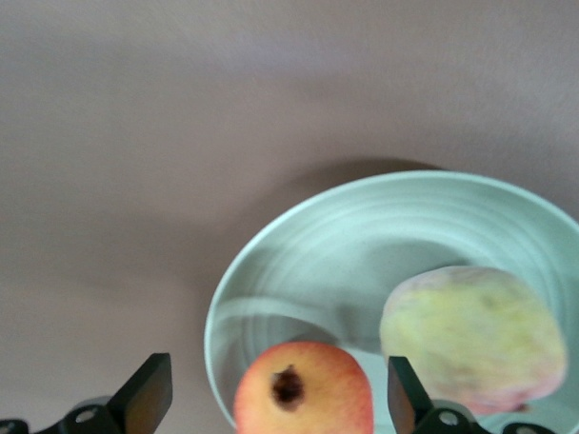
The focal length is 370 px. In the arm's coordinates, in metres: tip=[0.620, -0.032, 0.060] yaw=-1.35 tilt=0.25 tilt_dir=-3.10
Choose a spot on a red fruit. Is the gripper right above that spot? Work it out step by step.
Red fruit: at (303, 399)
Where the gripper would land: (291, 301)
Offset right in the image ≈ 0.009 m
Offset up in the image ≈ -0.014 m
Image right, in the arm's axes = (cos(yaw), sin(yaw)) = (cos(-1.35), sin(-1.35)) = (0.219, -0.976)
Image up, in the arm's axes = (-sin(yaw), cos(yaw)) = (0.976, 0.219)
Move = offset right × image right + offset up × image up = 0.009 × (0.219, -0.976) + (-0.014) × (0.976, 0.219) = (-0.012, -0.012) m
Goal = tip + move = (0.620, -0.032) + (-0.012, -0.012) = (0.608, -0.044) m
Distance to move = √((-0.012)² + (-0.012)²) = 0.017 m
Lined up (within 0.02 m)? 0.017 < 0.02, so yes
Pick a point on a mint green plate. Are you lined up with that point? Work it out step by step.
Mint green plate: at (315, 256)
Where the gripper would land: (291, 301)
Offset right in the image ≈ 0.015 m
Offset up in the image ≈ 0.028 m
Image right, in the arm's axes = (cos(yaw), sin(yaw)) = (cos(-1.35), sin(-1.35)) = (0.219, -0.976)
Image up, in the arm's axes = (-sin(yaw), cos(yaw)) = (0.976, 0.219)
Move = offset right × image right + offset up × image up = 0.015 × (0.219, -0.976) + 0.028 × (0.976, 0.219) = (0.031, -0.009) m
Goal = tip + move = (0.620, -0.032) + (0.031, -0.009) = (0.651, -0.041) m
Distance to move = √(0.031² + (-0.009)²) = 0.032 m
Lined up (within 0.02 m)? 0.032 ≥ 0.02, so no
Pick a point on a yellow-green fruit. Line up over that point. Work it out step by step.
Yellow-green fruit: at (473, 336)
Where the gripper would land: (291, 301)
Offset right in the image ≈ 0.081 m
Offset up in the image ≈ 0.016 m, ignoring height (the point only appears below the landing spot because of the viewpoint)
Image right, in the arm's axes = (cos(yaw), sin(yaw)) = (cos(-1.35), sin(-1.35)) = (0.219, -0.976)
Image up, in the arm's axes = (-sin(yaw), cos(yaw)) = (0.976, 0.219)
Move = offset right × image right + offset up × image up = 0.081 × (0.219, -0.976) + 0.016 × (0.976, 0.219) = (0.033, -0.076) m
Goal = tip + move = (0.620, -0.032) + (0.033, -0.076) = (0.653, -0.108) m
Distance to move = √(0.033² + (-0.076)²) = 0.083 m
Lined up before moving (within 0.02 m)? 0.083 ≥ 0.02, so no
